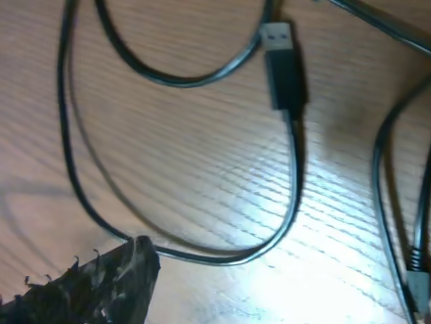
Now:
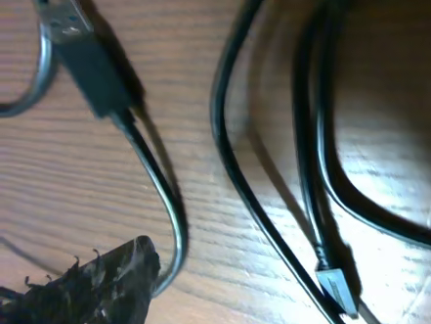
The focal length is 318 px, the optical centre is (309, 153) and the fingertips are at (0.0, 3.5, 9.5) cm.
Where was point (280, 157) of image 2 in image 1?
[401, 176]
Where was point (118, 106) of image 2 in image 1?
[291, 106]
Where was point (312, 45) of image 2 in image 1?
out of view
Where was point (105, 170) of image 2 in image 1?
[242, 149]
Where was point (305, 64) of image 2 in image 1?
out of view
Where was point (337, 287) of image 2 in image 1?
[419, 287]
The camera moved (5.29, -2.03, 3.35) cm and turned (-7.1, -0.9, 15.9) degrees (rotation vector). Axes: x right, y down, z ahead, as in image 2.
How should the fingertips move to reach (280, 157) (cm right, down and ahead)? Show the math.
In image 1: (401, 176)
Lens distortion: small
With the camera's turn undone = (401, 176) rotated by (7.1, 0.9, -15.9) degrees = (404, 110)
Disparity in x = 404 - 280 = 124 px
Pixels from centre = 404 - 309 = 95 px
Depth = (focal length * move right - pixels from centre * move ahead) / disparity = (318 * 5.29 - 95 * 3.35) / 124 = (1682.22 - 318.25) / 124 = 1363.97 / 124 = 11.0 cm
Right of the camera = (x - centre x) * depth / focal length = (280 - 309) * 11.0 / 318 = -1.0 cm
Down from the camera = (y - centre y) * depth / focal length = (157 - 153) * 11.0 / 318 = 0.1 cm
From the fingertips = (right, down, depth) - fingertips = (-1.0, 0.1, 11.0) - (0.0, 3.5, 9.5) = (-1.0, -3.4, 1.5) cm
Would the fingertips close on that exact spot? no
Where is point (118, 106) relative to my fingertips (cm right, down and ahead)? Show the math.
In image 1: (291, 106)
Lens distortion: small
With the camera's turn undone = (291, 106) rotated by (7.1, 0.9, -15.9) degrees = (278, 72)
Disparity in x = 278 - 118 = 160 px
Pixels from centre = 278 - 309 = -31 px
Depth = (focal length * move right - pixels from centre * move ahead) / disparity = (318 * 5.29 - (-31) * 3.35) / 160 = (1682.22 - (-103.85)) / 160 = 1786.07 / 160 = 11.2 cm
Right of the camera = (x - centre x) * depth / focal length = (118 - 309) * 11.2 / 318 = -6.7 cm
Down from the camera = (y - centre y) * depth / focal length = (106 - 153) * 11.2 / 318 = -1.7 cm
From the fingertips = (right, down, depth) - fingertips = (-6.7, -1.7, 11.2) - (0.0, 3.5, 9.5) = (-6.7, -5.2, 1.7) cm
Would the fingertips close on that exact spot? no
